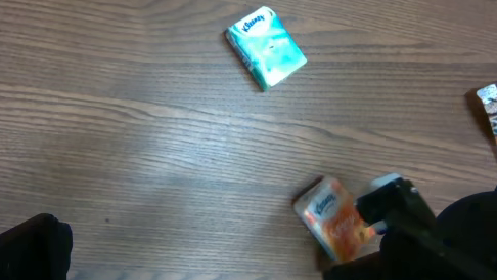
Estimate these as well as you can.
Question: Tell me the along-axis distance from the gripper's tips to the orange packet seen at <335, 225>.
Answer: Along where the gripper points, the separation between its tips and the orange packet seen at <335, 225> is 7.0 in.

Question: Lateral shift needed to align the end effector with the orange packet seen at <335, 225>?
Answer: The sideways correction needed to align the end effector with the orange packet seen at <335, 225> is 4.4 in right.

